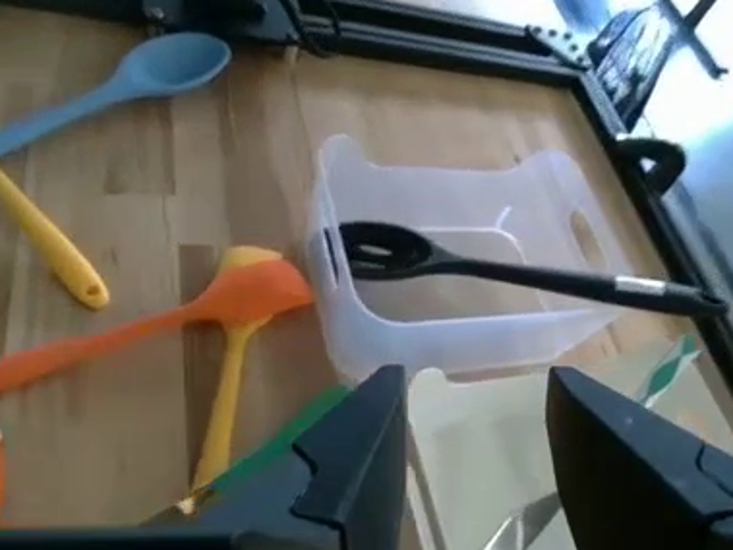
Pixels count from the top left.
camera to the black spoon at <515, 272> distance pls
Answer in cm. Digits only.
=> 40.0
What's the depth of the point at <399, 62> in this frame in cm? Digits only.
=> 60.0
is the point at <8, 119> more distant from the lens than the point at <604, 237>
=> No.
